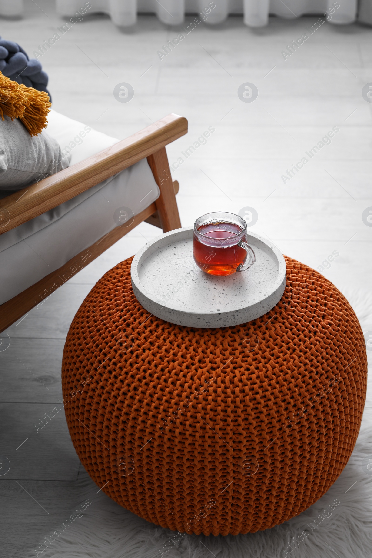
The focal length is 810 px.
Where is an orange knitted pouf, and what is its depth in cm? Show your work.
Pixel: (216, 405)
Endpoints: (66, 409), (363, 400)
Span in pixels = √((363 - 66)² + (409 - 400)²) = 297 px
Real span ≈ 45.6 cm
Distance = focal length · real span / span in pixels = 810 · 45.6 / 297 = 124.4 cm
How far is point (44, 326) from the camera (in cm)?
184.2
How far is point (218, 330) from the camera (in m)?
1.258
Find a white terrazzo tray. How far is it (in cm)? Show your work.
Pixel: (200, 289)
Endpoints: (131, 278), (283, 289)
Span in pixels = √((283 - 131)² + (289 - 278)²) = 152 px
Real span ≈ 25.0 cm
Distance = focal length · real span / span in pixels = 810 · 25.0 / 152 = 133.2 cm
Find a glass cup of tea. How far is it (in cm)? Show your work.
Pixel: (221, 244)
Endpoints: (206, 213), (235, 271)
Span in pixels = √((235 - 206)² + (271 - 213)²) = 65 px
Real span ≈ 10.7 cm
Distance = focal length · real span / span in pixels = 810 · 10.7 / 65 = 133.3 cm
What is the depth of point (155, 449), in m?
1.207
